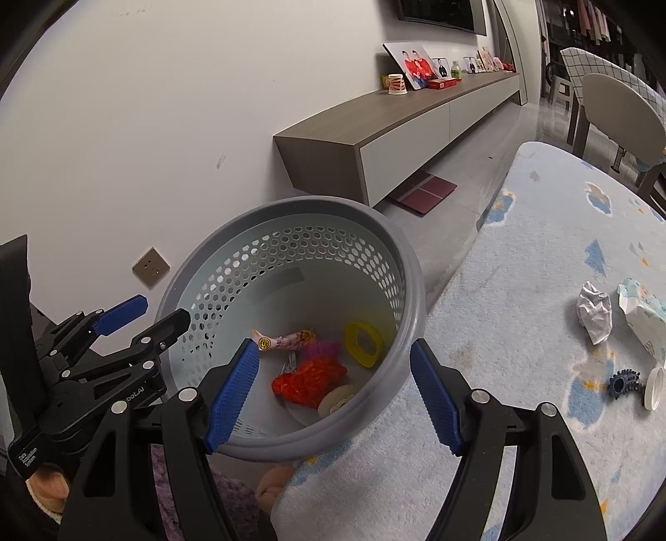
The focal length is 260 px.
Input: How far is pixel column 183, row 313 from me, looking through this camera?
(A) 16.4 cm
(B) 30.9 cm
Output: (A)
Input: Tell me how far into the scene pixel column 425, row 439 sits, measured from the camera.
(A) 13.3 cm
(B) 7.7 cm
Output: (A)
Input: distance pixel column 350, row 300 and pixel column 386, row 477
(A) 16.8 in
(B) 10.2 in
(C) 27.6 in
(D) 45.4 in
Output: (B)
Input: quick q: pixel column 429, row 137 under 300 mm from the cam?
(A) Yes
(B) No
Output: (B)
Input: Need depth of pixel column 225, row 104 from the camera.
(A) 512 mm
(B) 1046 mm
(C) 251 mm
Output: (A)
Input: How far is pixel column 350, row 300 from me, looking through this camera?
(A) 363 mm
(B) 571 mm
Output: (A)
